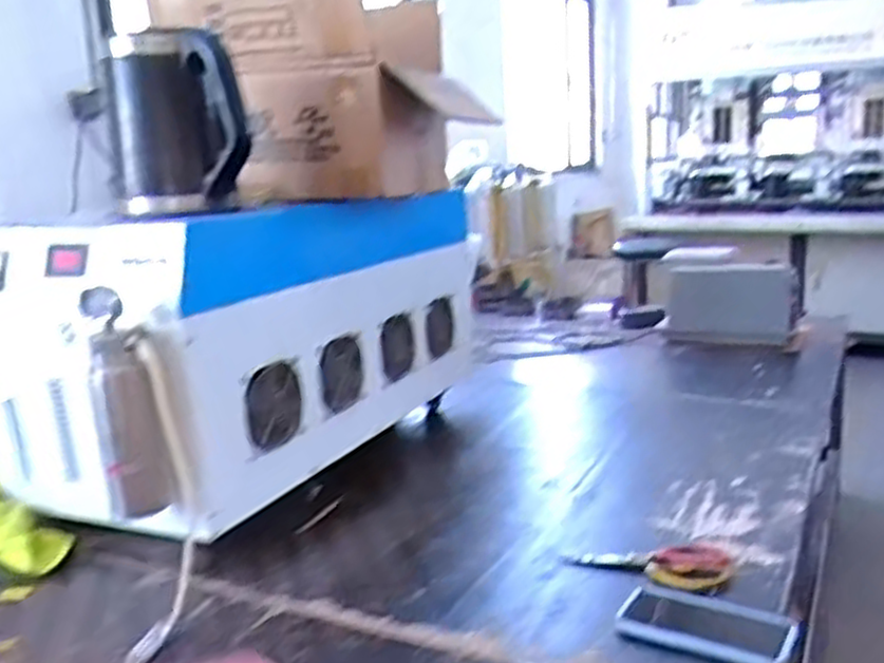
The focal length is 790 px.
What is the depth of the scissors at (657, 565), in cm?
95.6
